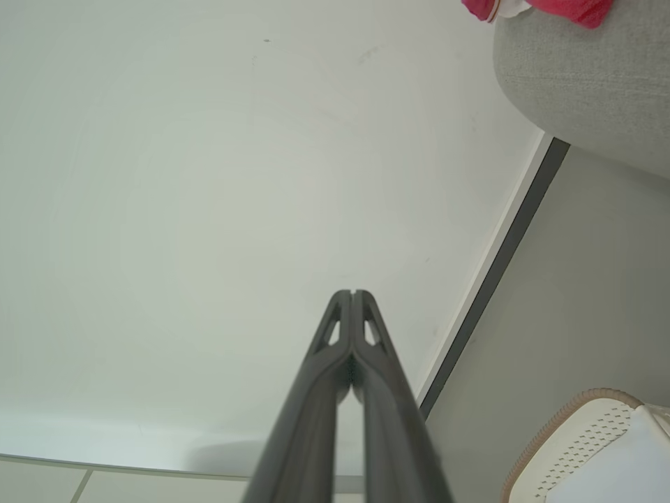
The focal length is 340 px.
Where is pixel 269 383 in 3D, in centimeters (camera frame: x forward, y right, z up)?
(92.7, -18.1, -36.2)

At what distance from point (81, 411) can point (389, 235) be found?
99.9cm

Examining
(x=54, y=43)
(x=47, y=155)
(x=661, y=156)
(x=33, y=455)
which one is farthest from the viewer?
(x=33, y=455)

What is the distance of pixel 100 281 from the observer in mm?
763

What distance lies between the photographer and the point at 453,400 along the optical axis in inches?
35.20

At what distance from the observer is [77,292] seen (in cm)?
77.4

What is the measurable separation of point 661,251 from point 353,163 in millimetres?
509

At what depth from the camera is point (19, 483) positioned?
33.71 inches

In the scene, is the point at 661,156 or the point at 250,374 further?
the point at 250,374

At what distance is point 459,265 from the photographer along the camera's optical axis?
2.542 feet

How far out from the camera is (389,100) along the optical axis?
615mm

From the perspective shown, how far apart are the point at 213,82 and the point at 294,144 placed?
161 mm

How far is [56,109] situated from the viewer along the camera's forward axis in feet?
1.980

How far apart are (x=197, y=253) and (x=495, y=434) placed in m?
0.764

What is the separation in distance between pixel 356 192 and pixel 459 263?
0.295 meters

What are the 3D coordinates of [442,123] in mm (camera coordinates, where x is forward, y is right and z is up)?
(634, 197, 236)

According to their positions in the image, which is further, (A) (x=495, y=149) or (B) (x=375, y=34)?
(A) (x=495, y=149)

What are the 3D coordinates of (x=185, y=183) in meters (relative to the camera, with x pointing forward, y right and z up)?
(0.673, -0.282, 0.128)

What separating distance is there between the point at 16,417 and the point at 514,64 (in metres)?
1.424

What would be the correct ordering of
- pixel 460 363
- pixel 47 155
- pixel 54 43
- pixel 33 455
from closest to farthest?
pixel 54 43 < pixel 47 155 < pixel 460 363 < pixel 33 455

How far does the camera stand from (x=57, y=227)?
70.2 centimetres

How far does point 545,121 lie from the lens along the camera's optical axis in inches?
13.31

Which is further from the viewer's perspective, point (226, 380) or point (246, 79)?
point (226, 380)
